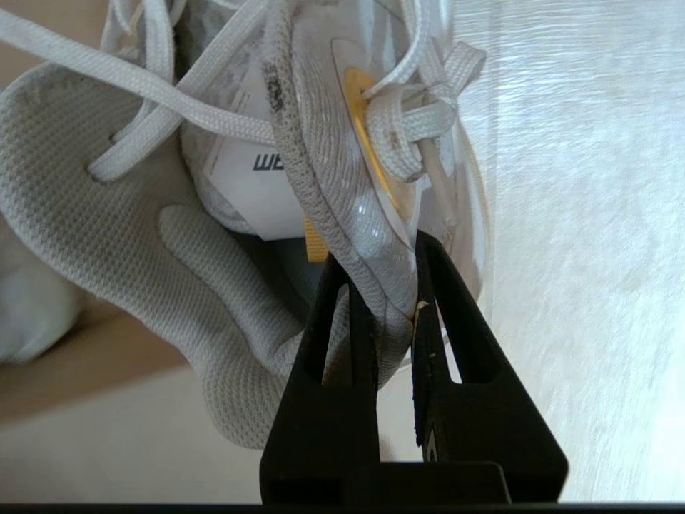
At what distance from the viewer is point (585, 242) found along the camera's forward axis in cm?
33.2

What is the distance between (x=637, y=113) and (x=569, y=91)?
0.047 meters

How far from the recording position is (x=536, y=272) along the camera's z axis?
0.345m

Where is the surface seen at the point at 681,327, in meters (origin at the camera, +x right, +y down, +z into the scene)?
(0.265, 0.055, 0.352)

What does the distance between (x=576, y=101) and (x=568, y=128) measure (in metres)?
0.017

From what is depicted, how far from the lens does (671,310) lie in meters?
0.348

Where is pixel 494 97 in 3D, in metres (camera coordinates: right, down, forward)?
(0.097, -0.102, 0.293)

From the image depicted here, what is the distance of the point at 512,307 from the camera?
0.359m

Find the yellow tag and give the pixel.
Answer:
[365,122]

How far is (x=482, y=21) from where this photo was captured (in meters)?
0.274

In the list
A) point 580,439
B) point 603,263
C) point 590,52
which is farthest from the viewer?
point 580,439

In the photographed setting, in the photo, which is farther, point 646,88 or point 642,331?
point 642,331

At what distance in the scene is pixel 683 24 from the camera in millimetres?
266

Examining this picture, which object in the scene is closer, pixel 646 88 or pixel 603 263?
pixel 646 88

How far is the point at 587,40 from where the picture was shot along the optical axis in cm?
27.3

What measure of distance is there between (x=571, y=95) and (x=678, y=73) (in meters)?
0.063

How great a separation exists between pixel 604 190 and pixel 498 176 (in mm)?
75

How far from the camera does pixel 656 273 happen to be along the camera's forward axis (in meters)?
0.337
